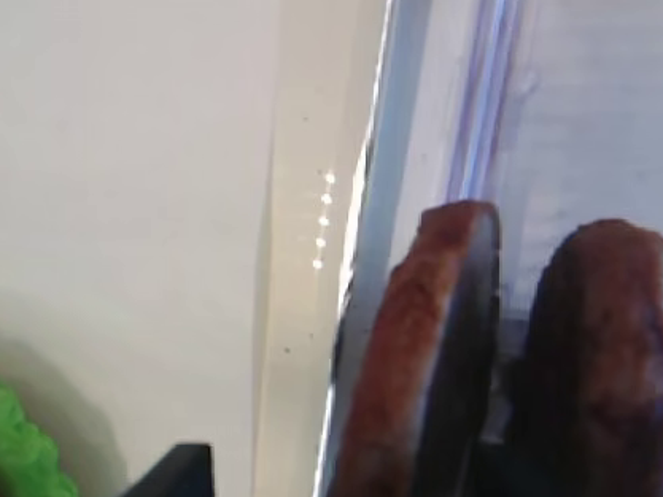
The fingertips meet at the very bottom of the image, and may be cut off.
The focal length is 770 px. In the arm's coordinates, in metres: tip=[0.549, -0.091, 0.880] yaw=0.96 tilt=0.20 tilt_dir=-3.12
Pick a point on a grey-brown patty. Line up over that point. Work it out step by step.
Grey-brown patty: at (410, 440)
Going straight down, the gripper lands at: (341, 493)
Error right in the image: about 0.012 m
Error up in the image: about 0.009 m
Image right, in the arm's axes = (cos(yaw), sin(yaw)) = (cos(0.96), sin(0.96)) = (0.574, 0.819)
Image up, in the arm's axes = (-sin(yaw), cos(yaw)) = (-0.819, 0.574)
Move = error right * image right + error up * image up = 0.012 * (0.574, 0.819) + 0.009 * (-0.819, 0.574) = (0.000, 0.015) m
Target = tip + move = (0.549, -0.091) + (0.000, 0.015) = (0.549, -0.076) m
Distance to move = sqrt(0.000^2 + 0.015^2) = 0.015 m
Lined up to begin with (within 0.02 m)? 0.015 < 0.02, so yes
